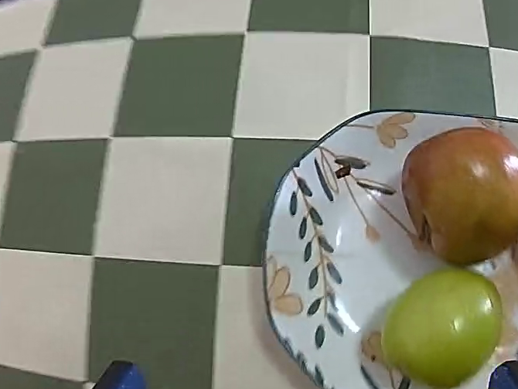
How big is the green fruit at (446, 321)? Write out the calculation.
Physical size ≈ 5.5 cm
Edges: (410, 377), (478, 274)
Size in pixels = √((478 − 410)² + (377 − 274)²) = 123 px
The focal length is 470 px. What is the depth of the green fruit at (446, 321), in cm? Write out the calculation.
Depth = focal length × physical size ÷ size in pixels = 470 × 5.5 ÷ 123 = 21.0 cm
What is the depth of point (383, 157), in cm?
25.5
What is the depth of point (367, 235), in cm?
25.2
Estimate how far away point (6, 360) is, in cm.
25.0
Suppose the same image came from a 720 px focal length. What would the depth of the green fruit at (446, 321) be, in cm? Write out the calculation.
Depth = focal length × physical size ÷ size in pixels = 720 × 5.5 ÷ 123 = 32.2 cm
